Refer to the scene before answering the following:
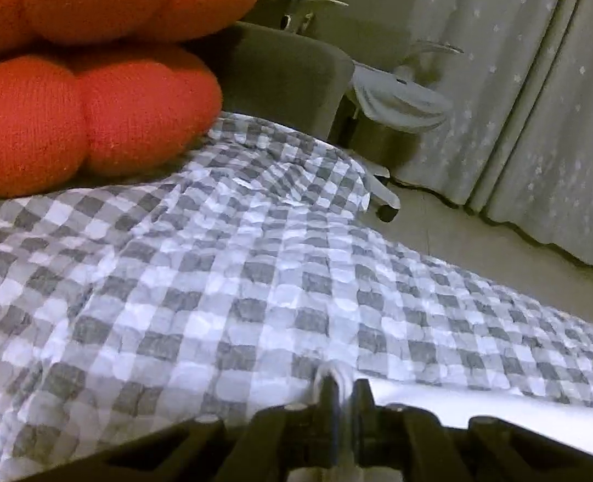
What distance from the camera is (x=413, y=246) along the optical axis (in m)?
1.285

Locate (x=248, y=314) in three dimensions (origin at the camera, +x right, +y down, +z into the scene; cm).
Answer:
(-2.3, 3.5, 19.5)

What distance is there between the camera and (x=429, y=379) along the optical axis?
0.646 feet

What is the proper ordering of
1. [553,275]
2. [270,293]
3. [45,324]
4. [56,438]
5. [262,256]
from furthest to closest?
[553,275] → [262,256] → [270,293] → [45,324] → [56,438]

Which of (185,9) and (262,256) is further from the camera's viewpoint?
(185,9)

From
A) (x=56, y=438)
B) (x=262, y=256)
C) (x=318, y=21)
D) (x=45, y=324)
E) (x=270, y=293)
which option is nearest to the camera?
(x=56, y=438)

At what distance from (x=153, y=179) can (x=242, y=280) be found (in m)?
0.153

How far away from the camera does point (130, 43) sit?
30.6 cm

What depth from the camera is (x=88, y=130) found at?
26.6 centimetres

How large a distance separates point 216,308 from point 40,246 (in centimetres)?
12.3

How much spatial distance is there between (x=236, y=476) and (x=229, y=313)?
5.02 inches

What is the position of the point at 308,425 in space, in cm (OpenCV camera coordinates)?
(0.2, 4.7, 9.9)

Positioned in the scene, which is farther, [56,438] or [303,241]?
[303,241]

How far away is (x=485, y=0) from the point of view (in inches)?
52.87

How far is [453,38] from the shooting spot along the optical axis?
1453 millimetres

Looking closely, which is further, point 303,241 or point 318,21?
point 318,21

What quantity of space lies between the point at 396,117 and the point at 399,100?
52mm

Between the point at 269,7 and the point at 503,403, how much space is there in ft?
5.085

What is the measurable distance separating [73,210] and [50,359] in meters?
0.137

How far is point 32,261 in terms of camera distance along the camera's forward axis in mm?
199

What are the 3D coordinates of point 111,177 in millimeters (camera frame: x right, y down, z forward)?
(-149, -54, 305)

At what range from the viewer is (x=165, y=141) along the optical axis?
313mm

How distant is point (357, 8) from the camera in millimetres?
1295
